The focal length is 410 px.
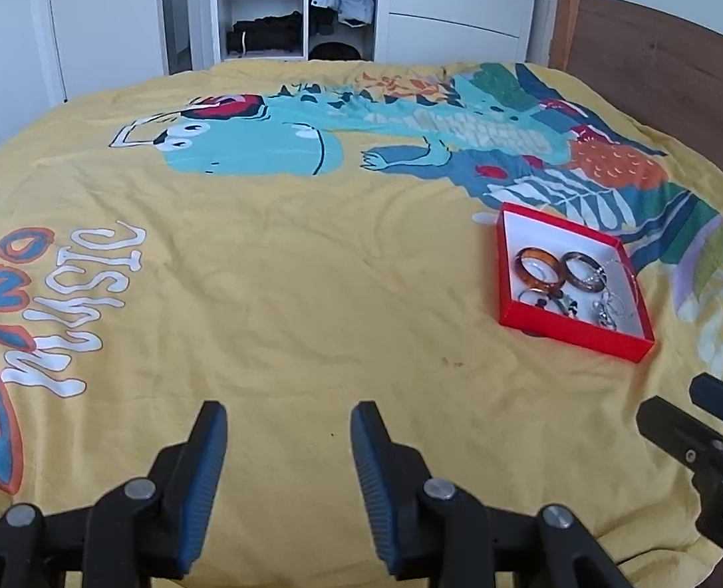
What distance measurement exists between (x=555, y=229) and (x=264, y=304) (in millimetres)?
426

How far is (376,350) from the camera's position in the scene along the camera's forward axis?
37.8 centimetres

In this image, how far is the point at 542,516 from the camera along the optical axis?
73 mm

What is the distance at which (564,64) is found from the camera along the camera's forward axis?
1.322m

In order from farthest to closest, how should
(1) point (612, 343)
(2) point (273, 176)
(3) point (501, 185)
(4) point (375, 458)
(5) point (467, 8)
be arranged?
(5) point (467, 8) → (3) point (501, 185) → (2) point (273, 176) → (1) point (612, 343) → (4) point (375, 458)

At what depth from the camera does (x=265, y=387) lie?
32.8 cm

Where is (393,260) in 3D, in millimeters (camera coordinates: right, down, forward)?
(38, -39, 481)

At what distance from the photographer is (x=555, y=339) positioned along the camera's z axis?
0.415 metres

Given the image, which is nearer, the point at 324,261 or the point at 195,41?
the point at 324,261

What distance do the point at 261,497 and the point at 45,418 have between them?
197 mm

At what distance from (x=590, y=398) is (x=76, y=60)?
2.563 m

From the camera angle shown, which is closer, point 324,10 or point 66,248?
point 66,248

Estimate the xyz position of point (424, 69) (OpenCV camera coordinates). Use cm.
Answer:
(24.3, -75.8, 123.6)

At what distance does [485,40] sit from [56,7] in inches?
88.20

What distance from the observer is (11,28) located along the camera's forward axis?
119.8 cm

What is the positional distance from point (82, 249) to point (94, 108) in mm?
748

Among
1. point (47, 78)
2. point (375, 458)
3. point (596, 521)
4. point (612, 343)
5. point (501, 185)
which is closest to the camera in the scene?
point (375, 458)

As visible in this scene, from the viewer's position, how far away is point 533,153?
801 mm

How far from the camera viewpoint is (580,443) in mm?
318

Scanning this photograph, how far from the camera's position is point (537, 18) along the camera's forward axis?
1.454 m

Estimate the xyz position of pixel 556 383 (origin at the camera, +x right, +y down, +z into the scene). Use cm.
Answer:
(19.8, 8.6, 37.0)

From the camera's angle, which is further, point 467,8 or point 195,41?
point 195,41

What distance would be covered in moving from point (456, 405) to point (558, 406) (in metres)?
0.107
